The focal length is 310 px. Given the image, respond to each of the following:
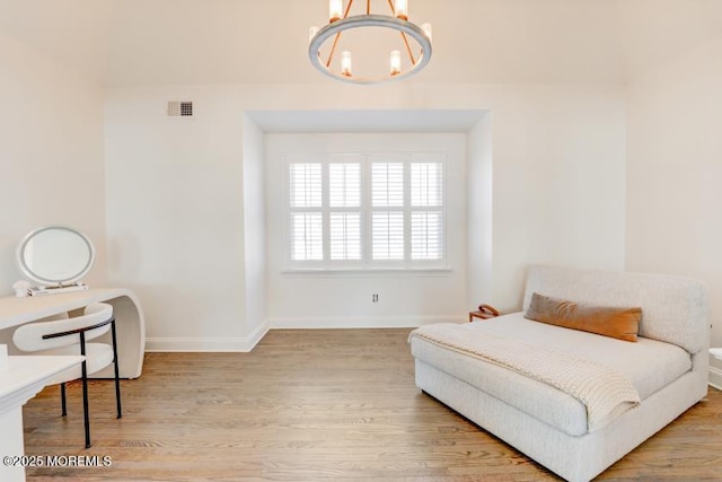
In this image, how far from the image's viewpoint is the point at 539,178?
3348 millimetres

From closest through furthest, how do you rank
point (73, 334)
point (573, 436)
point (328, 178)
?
point (573, 436)
point (73, 334)
point (328, 178)

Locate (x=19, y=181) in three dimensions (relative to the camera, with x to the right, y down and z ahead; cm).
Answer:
(-277, -49, 252)

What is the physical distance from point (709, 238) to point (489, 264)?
1.74 m

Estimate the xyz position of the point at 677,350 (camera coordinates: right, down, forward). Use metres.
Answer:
(2.10, 0.73, 2.06)

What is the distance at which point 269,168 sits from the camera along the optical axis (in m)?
4.10

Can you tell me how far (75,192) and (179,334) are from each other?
171 centimetres

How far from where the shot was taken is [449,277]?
13.7ft

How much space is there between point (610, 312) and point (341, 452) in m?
2.16

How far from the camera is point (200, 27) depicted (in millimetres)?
2881

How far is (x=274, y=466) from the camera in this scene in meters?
1.74

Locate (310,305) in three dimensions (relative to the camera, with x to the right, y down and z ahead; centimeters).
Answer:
(-67, 86, 416)

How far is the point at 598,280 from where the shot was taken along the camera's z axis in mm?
2598

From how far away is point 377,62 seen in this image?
3.08 meters

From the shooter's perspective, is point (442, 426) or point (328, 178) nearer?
point (442, 426)

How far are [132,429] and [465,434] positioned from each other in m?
2.19

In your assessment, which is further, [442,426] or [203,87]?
[203,87]

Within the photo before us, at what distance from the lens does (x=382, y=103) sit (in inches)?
130

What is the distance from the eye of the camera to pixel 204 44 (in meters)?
2.98

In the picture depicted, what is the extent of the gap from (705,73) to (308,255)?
4230 mm

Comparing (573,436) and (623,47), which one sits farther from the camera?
(623,47)

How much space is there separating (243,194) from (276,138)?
1.13 metres

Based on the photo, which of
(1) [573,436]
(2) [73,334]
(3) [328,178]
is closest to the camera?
(1) [573,436]
